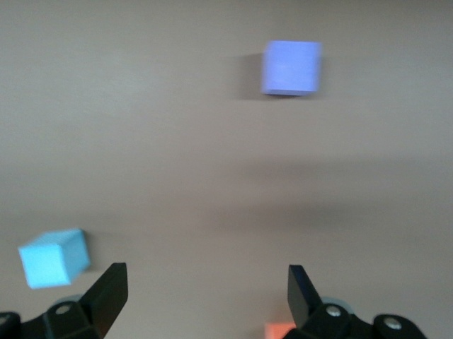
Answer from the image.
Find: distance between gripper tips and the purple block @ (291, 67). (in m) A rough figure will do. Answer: 0.28
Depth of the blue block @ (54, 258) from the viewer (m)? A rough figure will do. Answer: 0.39
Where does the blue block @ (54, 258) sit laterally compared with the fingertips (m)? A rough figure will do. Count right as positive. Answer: -0.24
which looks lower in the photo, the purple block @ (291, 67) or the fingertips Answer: the fingertips
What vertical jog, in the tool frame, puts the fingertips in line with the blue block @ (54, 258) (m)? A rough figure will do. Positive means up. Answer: -0.09
